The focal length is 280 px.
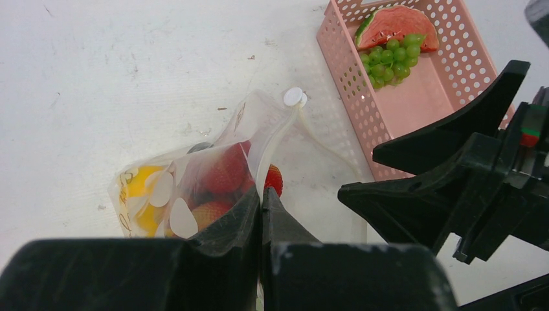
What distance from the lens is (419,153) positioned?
22.7cm

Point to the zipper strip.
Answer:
(275, 145)

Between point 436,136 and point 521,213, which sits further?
point 436,136

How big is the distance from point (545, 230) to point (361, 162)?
0.911ft

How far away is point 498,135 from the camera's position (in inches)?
7.01

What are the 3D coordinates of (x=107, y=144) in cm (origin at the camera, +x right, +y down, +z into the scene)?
(-20.7, -1.9, 34.8)

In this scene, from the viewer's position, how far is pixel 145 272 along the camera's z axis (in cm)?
3.1

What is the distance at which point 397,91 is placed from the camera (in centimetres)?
45.4

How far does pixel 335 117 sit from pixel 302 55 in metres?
0.110

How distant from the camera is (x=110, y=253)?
0.105ft

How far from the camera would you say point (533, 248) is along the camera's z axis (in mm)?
453

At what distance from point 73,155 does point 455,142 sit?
1.313 ft

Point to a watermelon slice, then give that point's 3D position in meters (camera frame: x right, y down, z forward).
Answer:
[395, 22], at (0.190, -0.212, 0.431)

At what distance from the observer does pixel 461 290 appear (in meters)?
0.411

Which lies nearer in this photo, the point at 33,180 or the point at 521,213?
the point at 521,213

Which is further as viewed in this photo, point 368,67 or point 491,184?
point 368,67

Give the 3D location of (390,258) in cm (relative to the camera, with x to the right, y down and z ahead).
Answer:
(1.3, 1.1, 3.2)

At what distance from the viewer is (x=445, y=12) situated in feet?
1.415

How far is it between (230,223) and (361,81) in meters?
0.322
